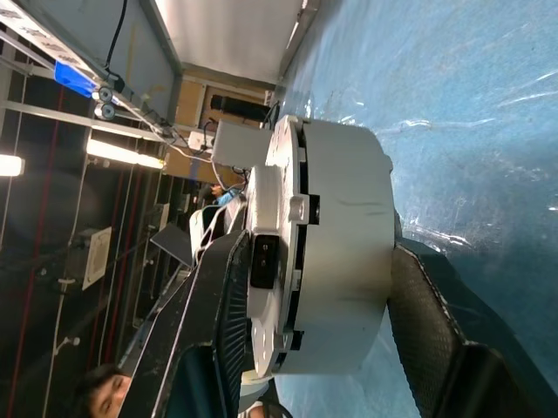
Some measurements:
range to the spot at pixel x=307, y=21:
743 mm
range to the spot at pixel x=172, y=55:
983 mm
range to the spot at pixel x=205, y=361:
62 mm
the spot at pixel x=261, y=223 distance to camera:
100 mm
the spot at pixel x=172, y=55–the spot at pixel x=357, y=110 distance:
828 mm
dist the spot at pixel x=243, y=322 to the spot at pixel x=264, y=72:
1074 mm
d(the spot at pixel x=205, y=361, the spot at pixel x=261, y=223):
45 mm
